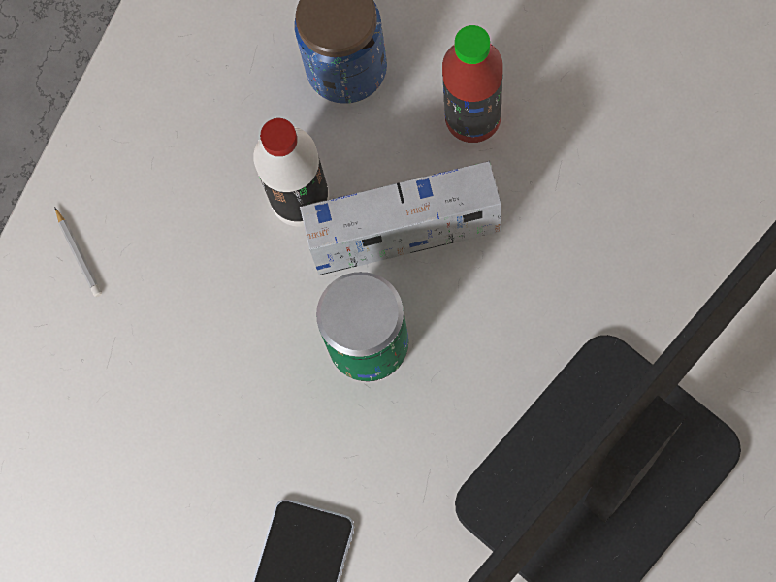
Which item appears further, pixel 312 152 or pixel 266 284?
pixel 266 284

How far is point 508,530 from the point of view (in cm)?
132.0

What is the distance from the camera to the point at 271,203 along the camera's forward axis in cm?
138.6

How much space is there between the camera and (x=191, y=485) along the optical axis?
1.357 meters

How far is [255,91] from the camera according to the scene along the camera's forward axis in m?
1.456

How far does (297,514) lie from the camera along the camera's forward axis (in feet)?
4.385

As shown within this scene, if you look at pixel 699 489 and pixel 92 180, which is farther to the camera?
pixel 92 180

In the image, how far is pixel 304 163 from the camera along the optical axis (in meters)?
1.298

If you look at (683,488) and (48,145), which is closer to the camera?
(683,488)

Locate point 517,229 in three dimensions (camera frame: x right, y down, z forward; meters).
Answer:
(0.120, -0.057, 1.404)

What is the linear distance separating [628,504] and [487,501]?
0.123 meters

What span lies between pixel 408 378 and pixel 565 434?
0.149 metres

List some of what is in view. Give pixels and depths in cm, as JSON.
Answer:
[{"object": "pencil", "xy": [79, 255], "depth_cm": 141.4}, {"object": "jar", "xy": [341, 48], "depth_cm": 133.5}]

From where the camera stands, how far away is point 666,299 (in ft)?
4.520

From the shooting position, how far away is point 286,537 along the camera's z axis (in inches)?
52.42

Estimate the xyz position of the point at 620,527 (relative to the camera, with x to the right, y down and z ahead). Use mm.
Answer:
(202, 205, 1315)

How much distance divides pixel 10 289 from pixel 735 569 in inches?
27.83

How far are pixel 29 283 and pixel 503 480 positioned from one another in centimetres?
47.9
